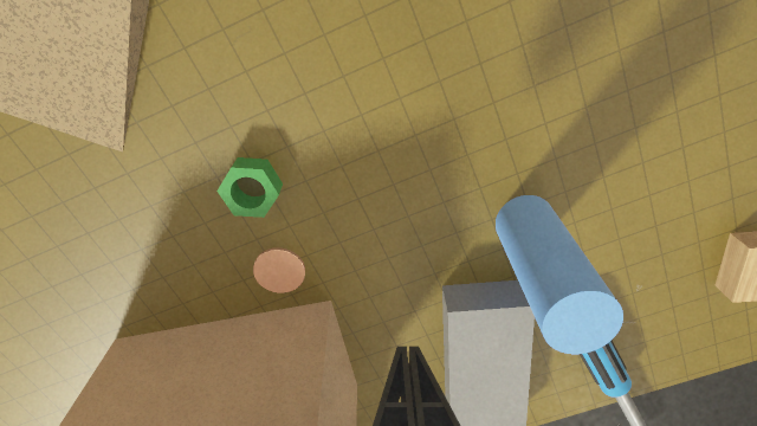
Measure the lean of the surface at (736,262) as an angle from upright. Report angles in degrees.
~0°.

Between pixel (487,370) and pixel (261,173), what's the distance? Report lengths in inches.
~4.9 inches.

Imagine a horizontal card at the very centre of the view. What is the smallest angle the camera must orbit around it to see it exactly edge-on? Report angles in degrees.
~63°.

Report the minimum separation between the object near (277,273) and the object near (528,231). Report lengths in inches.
~3.1 inches.

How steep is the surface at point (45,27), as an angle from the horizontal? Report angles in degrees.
~14°.

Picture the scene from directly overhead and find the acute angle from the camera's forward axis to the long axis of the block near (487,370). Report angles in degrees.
~3°.

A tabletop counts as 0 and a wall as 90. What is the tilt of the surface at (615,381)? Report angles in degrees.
~6°.

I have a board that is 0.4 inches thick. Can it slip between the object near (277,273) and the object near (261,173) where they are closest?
Yes.

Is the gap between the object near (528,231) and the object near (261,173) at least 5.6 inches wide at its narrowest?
No.

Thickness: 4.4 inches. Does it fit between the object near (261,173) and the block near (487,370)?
No.

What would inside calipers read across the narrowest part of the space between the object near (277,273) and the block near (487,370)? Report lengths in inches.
~2.3 inches.

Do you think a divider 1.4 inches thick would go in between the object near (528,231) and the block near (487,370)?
No.

